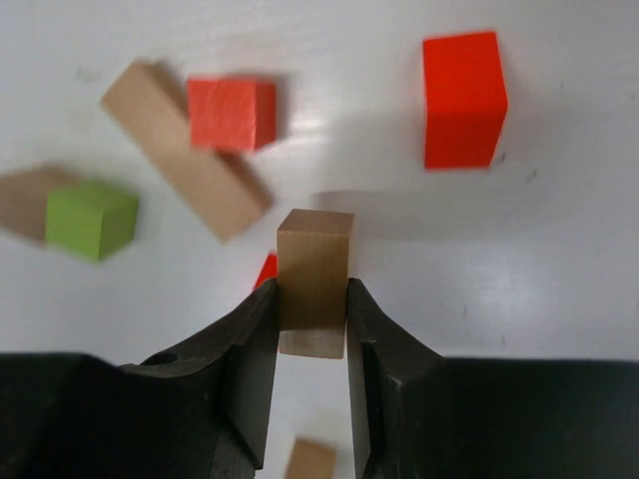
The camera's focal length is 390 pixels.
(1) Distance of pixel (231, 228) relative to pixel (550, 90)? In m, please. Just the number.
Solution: 0.132
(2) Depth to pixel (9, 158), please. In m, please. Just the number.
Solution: 0.182
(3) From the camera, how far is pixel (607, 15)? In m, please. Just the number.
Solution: 0.129
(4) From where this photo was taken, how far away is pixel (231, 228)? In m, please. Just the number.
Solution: 0.164
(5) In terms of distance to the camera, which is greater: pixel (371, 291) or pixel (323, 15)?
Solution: pixel (371, 291)
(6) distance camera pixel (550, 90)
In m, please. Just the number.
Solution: 0.140
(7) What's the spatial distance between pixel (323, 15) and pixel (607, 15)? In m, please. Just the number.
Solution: 0.096
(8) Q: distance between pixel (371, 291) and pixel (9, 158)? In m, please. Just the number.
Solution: 0.181
